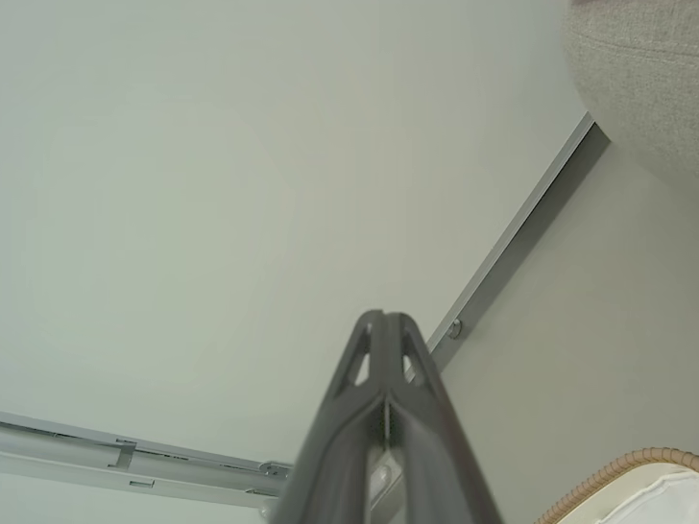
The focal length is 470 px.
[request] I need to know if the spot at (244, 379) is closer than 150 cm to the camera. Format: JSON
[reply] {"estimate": true}
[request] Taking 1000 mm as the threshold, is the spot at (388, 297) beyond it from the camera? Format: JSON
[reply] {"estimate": false}
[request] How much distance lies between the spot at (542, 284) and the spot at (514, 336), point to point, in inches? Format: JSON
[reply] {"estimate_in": 3.7}
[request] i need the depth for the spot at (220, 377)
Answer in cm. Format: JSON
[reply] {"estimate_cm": 79.6}
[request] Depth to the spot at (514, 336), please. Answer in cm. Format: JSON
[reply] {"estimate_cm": 73.7}
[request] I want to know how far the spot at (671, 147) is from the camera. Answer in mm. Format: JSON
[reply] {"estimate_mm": 273}
